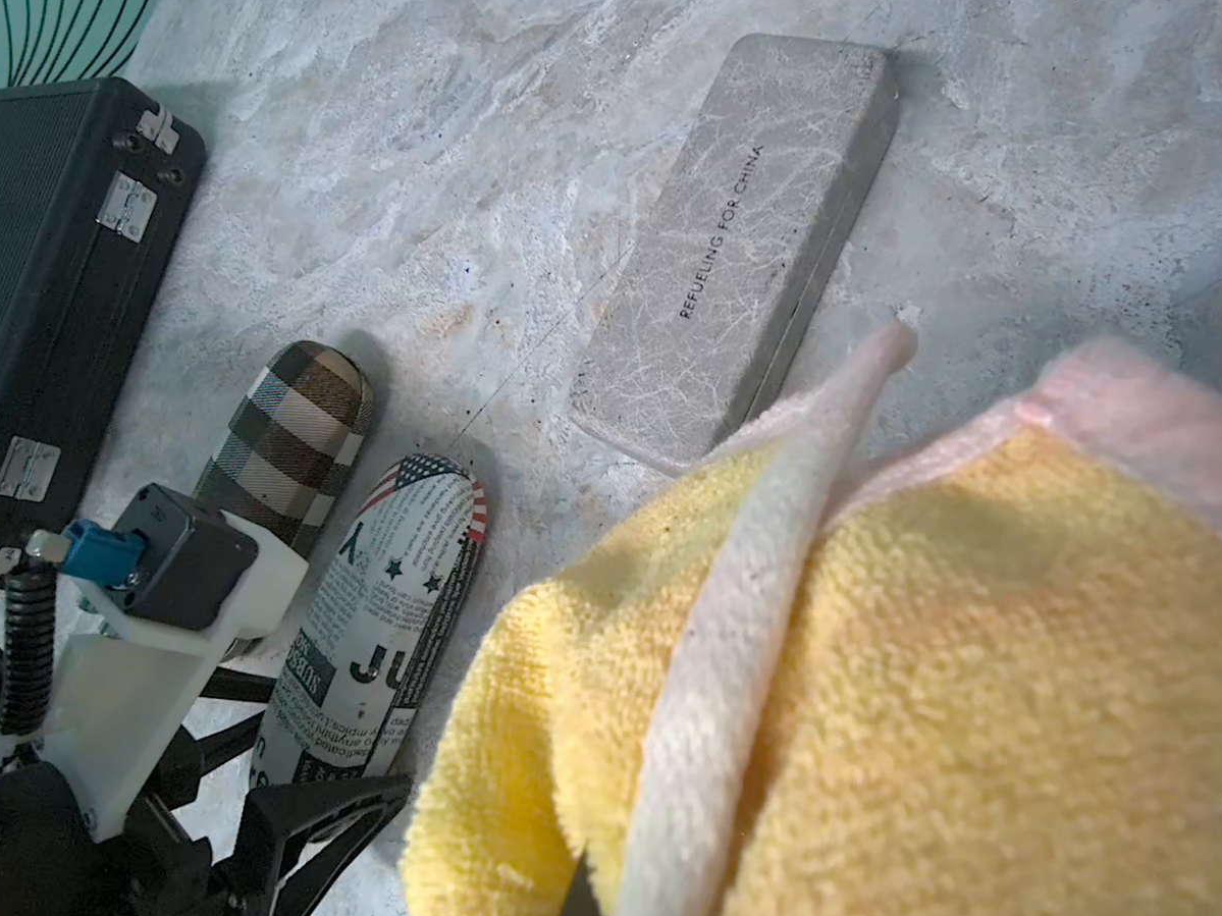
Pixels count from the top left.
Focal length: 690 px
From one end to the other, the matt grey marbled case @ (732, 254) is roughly 0.165 m.
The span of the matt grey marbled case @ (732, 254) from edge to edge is 0.074 m.
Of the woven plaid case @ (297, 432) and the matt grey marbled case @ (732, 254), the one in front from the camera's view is the matt grey marbled case.
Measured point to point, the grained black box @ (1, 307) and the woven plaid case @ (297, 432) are 0.249 m apart.
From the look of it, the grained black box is 0.411 m from the camera.
